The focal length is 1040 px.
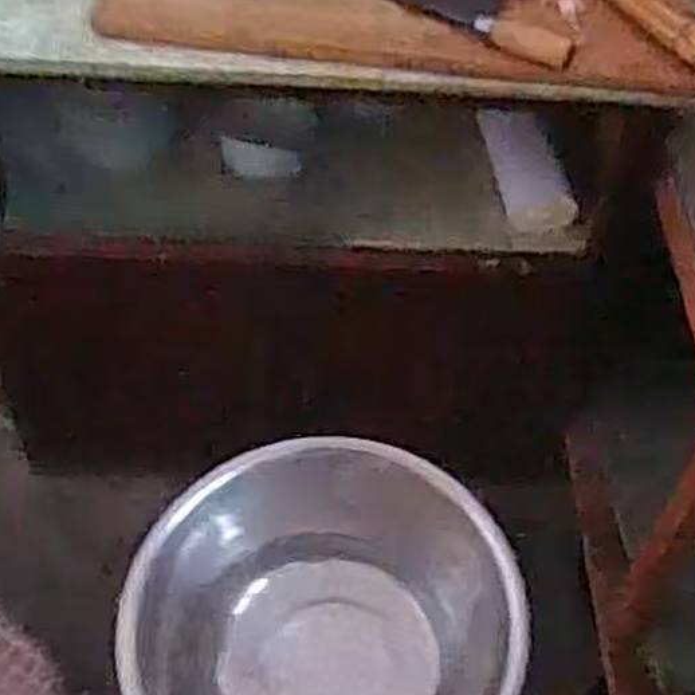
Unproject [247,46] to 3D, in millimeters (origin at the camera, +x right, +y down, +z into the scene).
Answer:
(-91, -278, 953)

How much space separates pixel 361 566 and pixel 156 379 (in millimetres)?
824

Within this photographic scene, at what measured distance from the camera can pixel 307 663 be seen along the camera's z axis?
52.7 centimetres

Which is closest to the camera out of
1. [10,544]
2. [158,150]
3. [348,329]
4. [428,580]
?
[428,580]

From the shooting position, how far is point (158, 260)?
1235 mm

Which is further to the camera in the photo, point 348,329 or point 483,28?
point 348,329

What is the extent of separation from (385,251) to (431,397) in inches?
7.81

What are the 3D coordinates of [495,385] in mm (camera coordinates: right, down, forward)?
(189, 48, 1308)

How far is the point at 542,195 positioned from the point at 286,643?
821mm

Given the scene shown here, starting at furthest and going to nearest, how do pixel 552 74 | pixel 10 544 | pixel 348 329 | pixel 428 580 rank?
pixel 10 544 → pixel 348 329 → pixel 552 74 → pixel 428 580

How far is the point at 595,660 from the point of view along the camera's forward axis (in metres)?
1.28

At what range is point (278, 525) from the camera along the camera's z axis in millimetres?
525

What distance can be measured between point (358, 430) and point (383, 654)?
0.82 metres

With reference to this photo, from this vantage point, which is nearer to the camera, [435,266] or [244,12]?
[244,12]

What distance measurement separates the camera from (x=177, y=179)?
1207 millimetres

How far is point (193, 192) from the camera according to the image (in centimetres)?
122.0

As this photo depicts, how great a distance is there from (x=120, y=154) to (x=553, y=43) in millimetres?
511

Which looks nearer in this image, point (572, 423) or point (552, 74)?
point (552, 74)

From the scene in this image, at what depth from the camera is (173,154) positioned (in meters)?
1.19

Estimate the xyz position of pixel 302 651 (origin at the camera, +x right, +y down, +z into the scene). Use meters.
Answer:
(-0.022, 0.152, 0.527)

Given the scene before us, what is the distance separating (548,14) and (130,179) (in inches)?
19.94

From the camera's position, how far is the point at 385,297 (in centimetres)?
130.0

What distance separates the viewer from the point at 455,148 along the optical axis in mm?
1233
